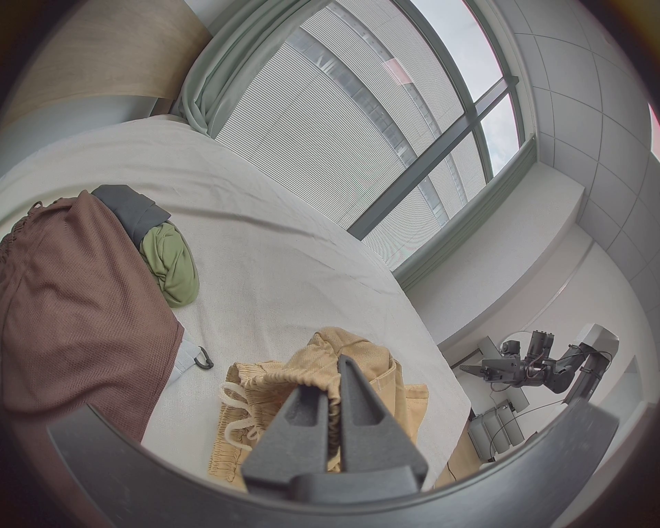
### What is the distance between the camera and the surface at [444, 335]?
165.1 cm.

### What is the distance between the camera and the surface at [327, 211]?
140.6 cm.

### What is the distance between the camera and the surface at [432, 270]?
197.6 cm.

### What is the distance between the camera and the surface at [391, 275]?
146.2 cm.

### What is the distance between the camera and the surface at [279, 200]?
80.9 cm.

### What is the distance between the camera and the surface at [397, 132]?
110.2 cm.

